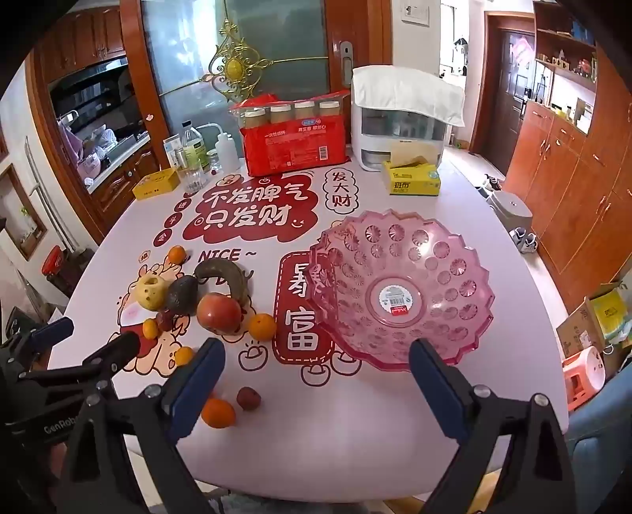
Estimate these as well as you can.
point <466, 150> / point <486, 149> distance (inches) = 11.7
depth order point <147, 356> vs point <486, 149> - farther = point <486, 149>
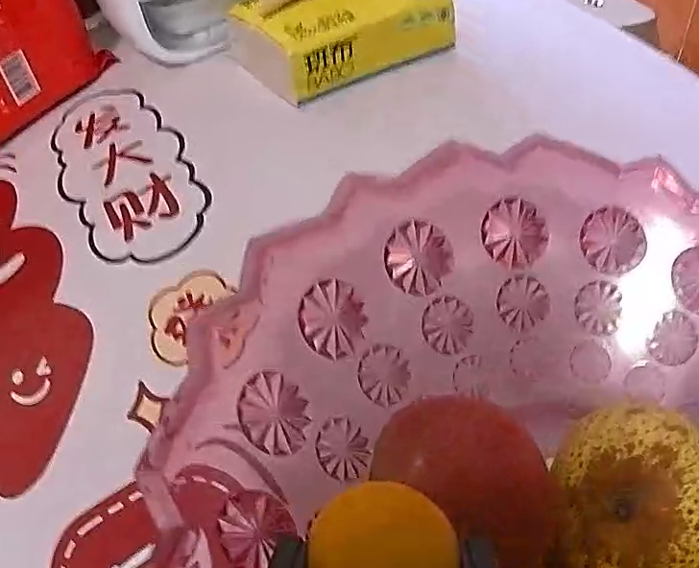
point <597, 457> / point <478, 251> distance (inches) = 4.0
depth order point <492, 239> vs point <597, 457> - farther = point <492, 239>
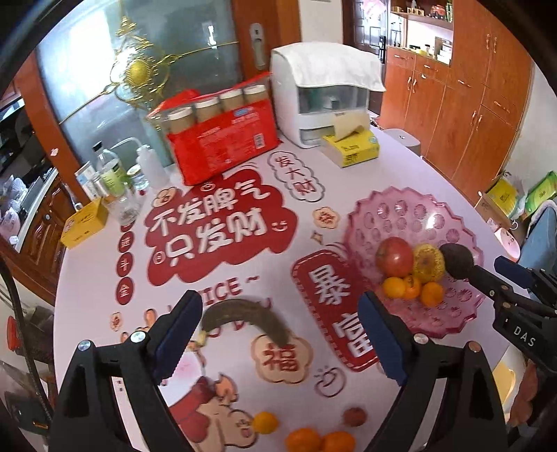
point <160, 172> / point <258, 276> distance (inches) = 16.4
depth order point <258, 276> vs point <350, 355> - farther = point <258, 276>
